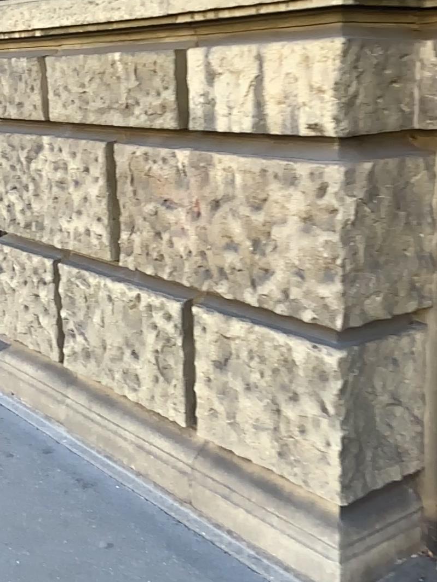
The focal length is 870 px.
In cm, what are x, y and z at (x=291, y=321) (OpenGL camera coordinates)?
(21, -8, -248)

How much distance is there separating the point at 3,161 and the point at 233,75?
154cm

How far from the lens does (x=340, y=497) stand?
251 cm

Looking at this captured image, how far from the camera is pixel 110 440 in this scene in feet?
11.0

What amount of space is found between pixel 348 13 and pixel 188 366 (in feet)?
4.08

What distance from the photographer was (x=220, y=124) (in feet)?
8.30

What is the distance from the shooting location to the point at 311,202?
2.30 meters

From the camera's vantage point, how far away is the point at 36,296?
3704mm

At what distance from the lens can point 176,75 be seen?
105 inches

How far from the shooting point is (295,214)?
2352 mm

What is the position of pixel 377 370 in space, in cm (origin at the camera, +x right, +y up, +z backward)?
(46, -23, -253)

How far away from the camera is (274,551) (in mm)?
2689

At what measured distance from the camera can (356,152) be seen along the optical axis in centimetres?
238

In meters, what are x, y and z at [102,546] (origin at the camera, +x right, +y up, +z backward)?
(-0.38, -0.82, -2.85)

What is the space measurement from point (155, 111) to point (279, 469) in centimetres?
118
